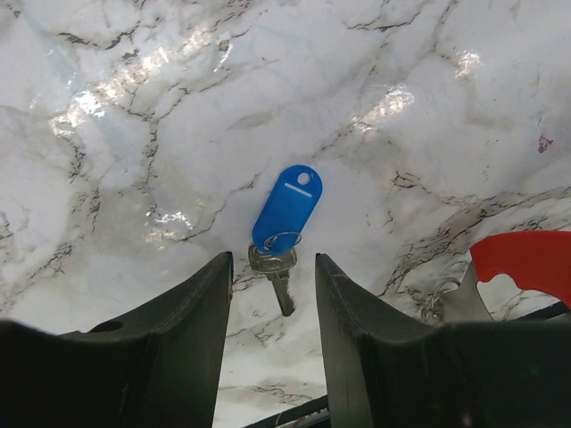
<question>If this photo were printed on thin paper and held up to a light, would the red clip look to the right or left of the blue-headed key seen at <296, 192> when seen from the front?
(A) left (B) right</question>
<answer>B</answer>
<question>Swinging the camera left or right would put the red clip farther from the centre of view. Which is it?
(A) left (B) right</question>
<answer>A</answer>
